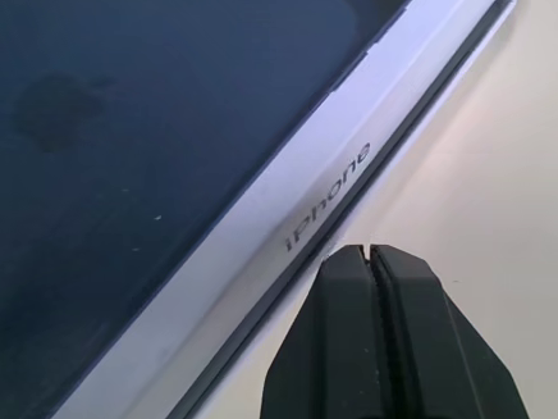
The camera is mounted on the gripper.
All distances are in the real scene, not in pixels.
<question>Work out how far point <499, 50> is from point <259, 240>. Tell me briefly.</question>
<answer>Straight line: 9.8 centimetres.</answer>
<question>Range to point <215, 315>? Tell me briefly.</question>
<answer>Point <215, 315> sits about 8.6 centimetres away.</answer>
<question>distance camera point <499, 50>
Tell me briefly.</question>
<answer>Depth: 14.0 centimetres.</answer>
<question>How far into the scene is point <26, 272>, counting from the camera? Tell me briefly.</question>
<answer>8.6 centimetres from the camera.</answer>
